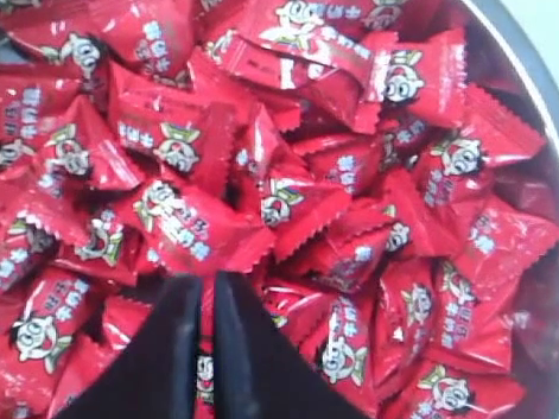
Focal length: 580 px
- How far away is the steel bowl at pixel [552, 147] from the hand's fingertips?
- 110 mm.
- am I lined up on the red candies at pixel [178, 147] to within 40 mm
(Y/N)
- Y.
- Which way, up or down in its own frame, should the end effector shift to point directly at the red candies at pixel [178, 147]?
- Up.
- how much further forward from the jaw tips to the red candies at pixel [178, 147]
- 45 mm.
